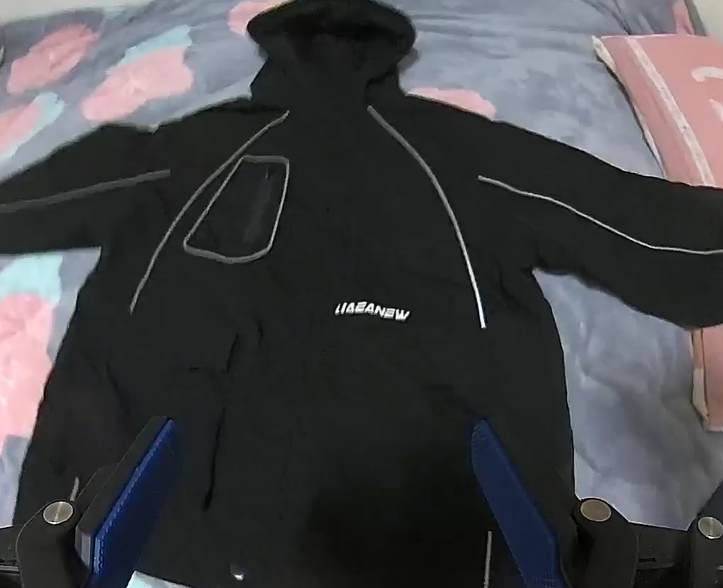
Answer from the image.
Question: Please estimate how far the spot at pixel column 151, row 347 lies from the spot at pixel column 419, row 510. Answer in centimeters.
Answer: 28.2

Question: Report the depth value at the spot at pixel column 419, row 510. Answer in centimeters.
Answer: 29.5

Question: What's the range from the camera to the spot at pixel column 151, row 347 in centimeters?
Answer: 37.9

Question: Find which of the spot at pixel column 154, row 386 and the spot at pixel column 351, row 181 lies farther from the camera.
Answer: spot at pixel column 351, row 181

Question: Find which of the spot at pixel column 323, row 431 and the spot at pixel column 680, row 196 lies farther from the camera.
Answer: spot at pixel column 680, row 196

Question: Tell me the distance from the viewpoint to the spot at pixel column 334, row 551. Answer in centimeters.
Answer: 28.1

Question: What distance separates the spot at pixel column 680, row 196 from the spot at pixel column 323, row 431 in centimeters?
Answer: 49.8

